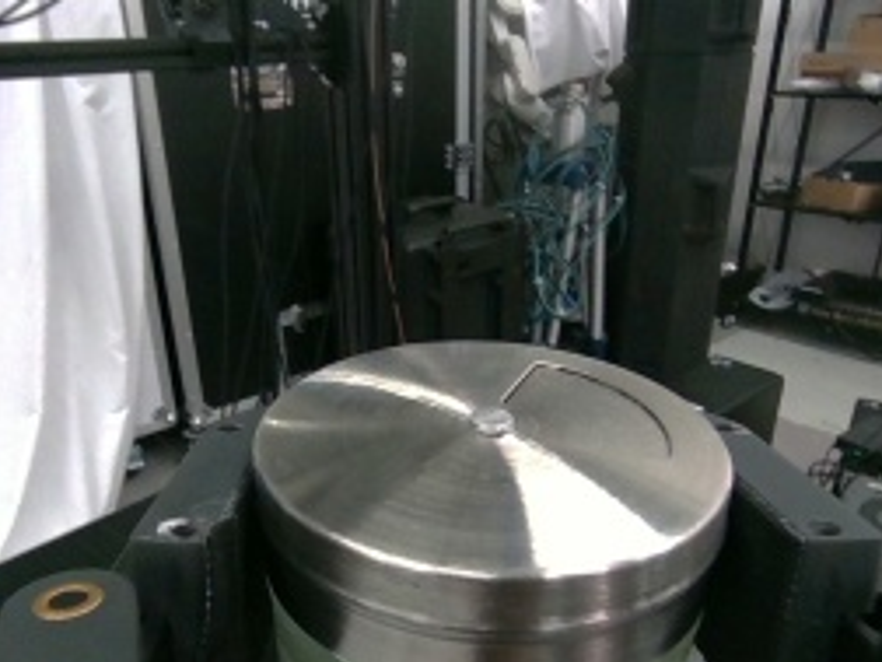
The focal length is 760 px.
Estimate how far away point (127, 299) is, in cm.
165.5
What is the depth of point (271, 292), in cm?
198.2
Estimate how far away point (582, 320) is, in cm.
235.7
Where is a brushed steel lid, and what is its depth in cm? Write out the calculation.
Location: (495, 481)
Endpoints: (264, 520), (722, 520)
Span in pixels = 722 - 264 = 458 px
Real span: about 4.5 cm
Depth = focal length * real span / span in pixels = 760 * 4.5 / 458 = 7.5 cm
